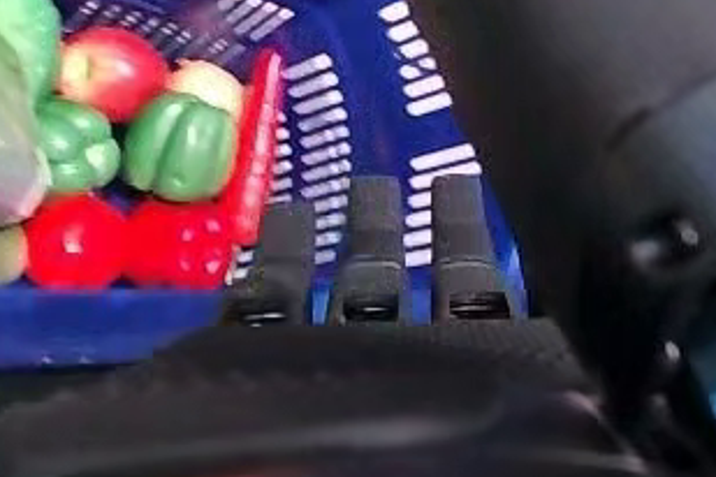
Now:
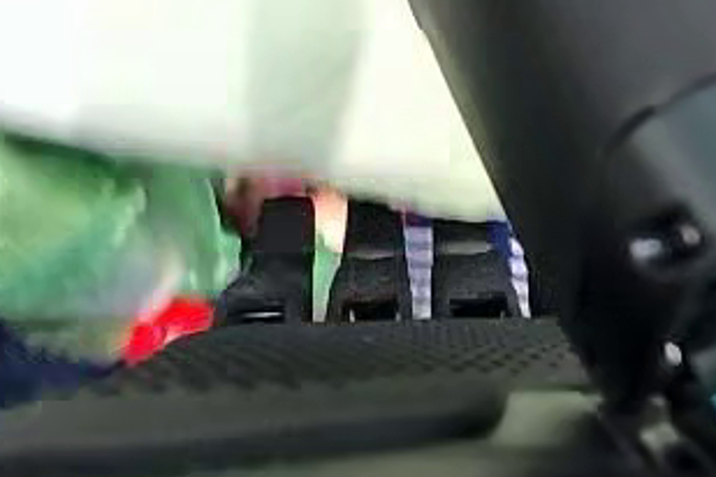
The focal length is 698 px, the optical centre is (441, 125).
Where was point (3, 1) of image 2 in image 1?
out of view
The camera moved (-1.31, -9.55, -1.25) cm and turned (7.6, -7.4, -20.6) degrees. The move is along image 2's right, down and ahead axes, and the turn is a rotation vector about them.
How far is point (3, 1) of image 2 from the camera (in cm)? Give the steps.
Same point in image 1: out of view, so can't triangulate
Depth by eye ≈ 16.7 cm
